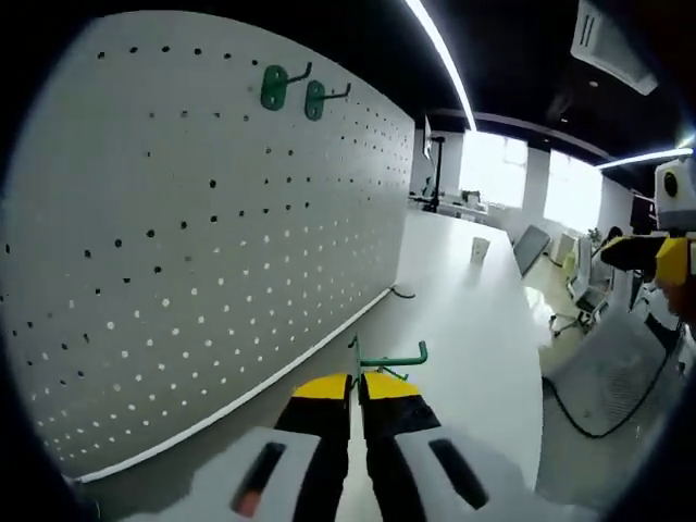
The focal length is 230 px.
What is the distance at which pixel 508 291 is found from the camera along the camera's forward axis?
0.544 m

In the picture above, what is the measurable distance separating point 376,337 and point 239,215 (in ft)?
0.918

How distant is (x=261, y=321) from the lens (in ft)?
0.708

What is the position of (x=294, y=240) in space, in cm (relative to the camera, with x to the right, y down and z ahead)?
(-5.8, -2.5, 22.6)

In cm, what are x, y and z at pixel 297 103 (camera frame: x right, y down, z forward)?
(-5.0, -14.8, 16.9)

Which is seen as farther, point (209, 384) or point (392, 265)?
point (392, 265)

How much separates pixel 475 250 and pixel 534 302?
223.0 cm

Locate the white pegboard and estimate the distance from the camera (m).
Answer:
(216, 218), 0.148 m

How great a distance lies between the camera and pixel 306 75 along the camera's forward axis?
12.6 centimetres

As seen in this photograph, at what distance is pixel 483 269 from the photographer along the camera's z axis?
70.2 centimetres

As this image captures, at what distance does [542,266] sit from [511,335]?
4.618 metres

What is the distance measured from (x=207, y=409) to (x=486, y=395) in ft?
1.127

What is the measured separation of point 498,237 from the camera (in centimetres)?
128.4

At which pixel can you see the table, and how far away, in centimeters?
(469, 315), 42.9 centimeters

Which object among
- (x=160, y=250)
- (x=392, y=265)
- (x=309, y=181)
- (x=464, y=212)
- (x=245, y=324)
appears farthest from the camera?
(x=464, y=212)

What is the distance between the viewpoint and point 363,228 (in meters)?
0.338

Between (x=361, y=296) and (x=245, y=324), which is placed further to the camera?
(x=361, y=296)

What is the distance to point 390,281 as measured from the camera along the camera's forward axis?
50.6 centimetres

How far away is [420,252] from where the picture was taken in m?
0.794
